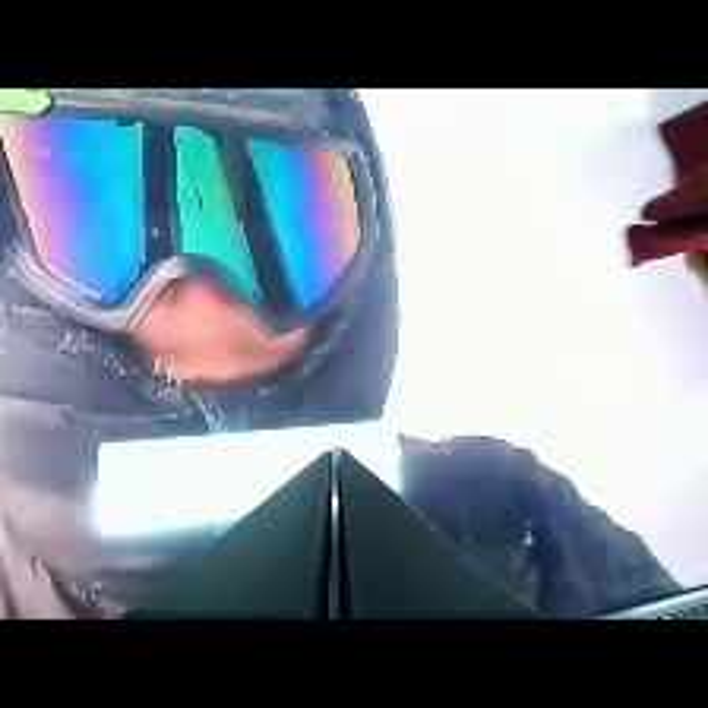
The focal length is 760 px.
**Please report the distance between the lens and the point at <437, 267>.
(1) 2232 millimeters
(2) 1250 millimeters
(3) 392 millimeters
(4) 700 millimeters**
4

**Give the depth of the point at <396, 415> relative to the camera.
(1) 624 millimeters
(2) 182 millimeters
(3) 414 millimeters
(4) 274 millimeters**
1

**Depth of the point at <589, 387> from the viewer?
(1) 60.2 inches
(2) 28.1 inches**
2

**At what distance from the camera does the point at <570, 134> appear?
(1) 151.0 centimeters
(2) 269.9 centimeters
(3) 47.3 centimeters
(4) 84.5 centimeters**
4

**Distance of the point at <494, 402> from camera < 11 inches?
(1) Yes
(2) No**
2

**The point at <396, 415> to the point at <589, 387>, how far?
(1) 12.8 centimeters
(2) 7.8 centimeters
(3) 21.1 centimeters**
3

